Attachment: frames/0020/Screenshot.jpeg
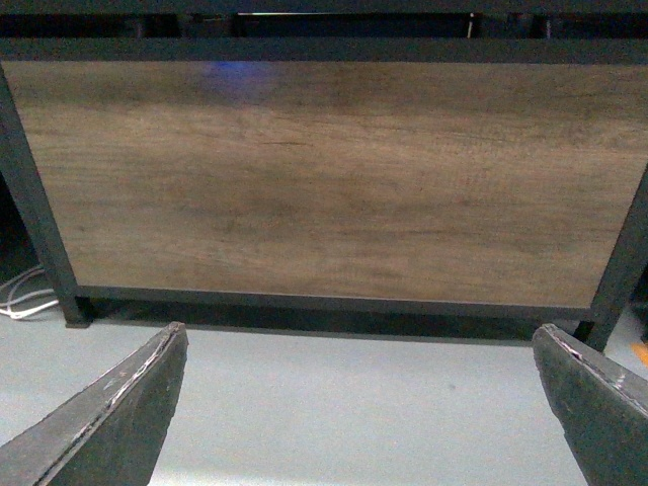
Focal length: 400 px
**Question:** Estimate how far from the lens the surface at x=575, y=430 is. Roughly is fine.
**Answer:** 9 cm

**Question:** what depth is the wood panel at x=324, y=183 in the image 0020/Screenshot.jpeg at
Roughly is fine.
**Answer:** 62 cm

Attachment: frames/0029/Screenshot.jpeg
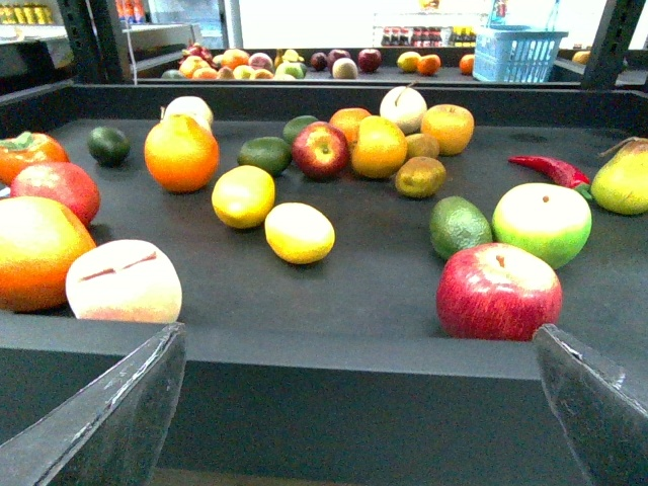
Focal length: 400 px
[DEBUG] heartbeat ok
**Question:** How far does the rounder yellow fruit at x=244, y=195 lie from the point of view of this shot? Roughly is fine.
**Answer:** 44 cm

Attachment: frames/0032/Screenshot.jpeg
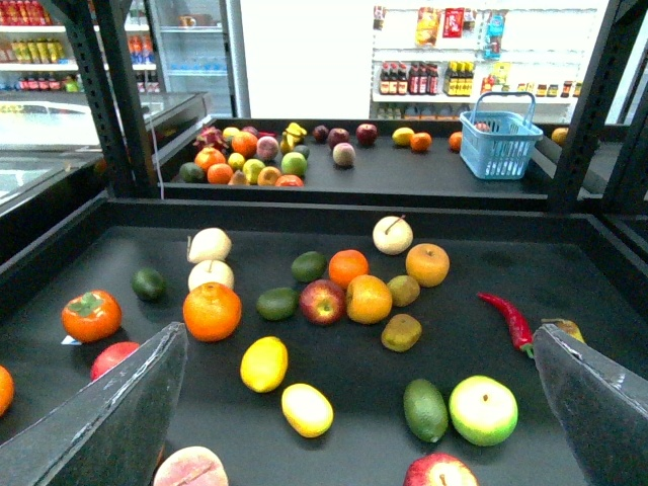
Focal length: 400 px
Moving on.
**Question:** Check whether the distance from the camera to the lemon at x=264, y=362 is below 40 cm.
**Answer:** no

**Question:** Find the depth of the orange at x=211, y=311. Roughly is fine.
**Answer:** 65 cm

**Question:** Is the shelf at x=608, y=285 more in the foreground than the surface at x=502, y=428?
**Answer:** no

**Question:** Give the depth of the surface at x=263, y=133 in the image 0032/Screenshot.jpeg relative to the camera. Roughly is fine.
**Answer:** 175 cm

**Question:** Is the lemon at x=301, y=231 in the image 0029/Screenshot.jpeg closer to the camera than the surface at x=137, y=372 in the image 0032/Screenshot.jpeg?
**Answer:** no

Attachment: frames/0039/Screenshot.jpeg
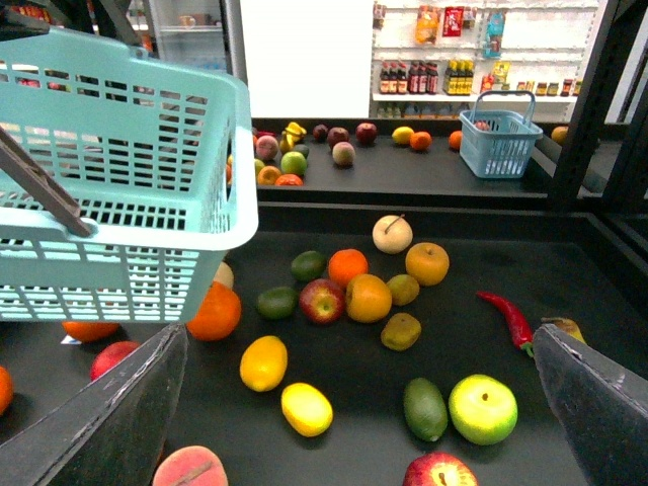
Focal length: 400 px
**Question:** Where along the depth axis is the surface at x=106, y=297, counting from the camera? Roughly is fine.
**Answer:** 39 cm

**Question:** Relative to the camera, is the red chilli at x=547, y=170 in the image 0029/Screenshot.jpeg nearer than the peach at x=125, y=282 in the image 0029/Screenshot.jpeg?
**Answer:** no

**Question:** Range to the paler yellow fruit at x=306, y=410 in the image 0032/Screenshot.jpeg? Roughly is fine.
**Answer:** 53 cm

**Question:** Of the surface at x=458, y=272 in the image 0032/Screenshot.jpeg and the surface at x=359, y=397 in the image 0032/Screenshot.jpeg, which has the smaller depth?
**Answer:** the surface at x=359, y=397 in the image 0032/Screenshot.jpeg

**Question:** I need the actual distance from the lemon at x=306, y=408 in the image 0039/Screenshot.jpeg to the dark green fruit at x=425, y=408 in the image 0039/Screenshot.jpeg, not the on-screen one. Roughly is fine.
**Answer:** 16 cm

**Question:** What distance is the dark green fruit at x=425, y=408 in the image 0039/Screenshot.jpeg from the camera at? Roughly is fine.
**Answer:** 52 cm

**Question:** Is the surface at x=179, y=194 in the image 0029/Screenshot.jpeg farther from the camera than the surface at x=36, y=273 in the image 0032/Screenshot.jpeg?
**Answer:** no

